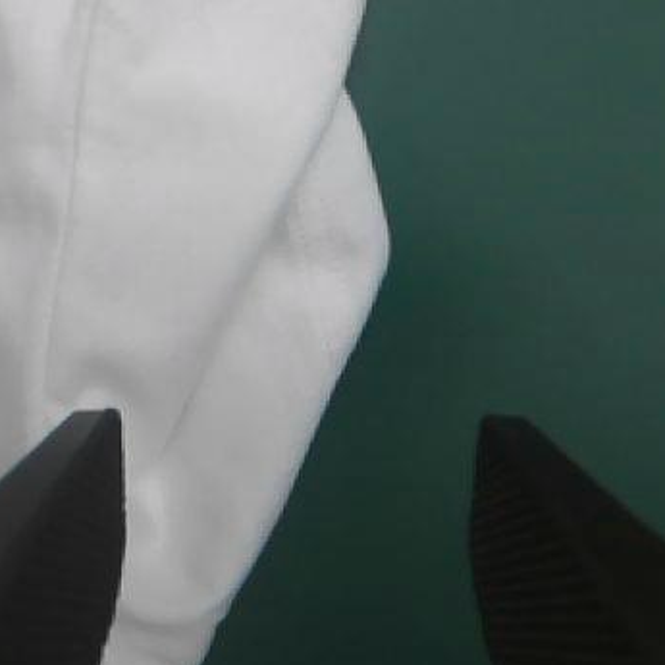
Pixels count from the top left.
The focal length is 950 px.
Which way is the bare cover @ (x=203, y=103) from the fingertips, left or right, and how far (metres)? Left 0.020 metres
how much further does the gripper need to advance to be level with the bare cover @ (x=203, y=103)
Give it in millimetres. 97 millimetres
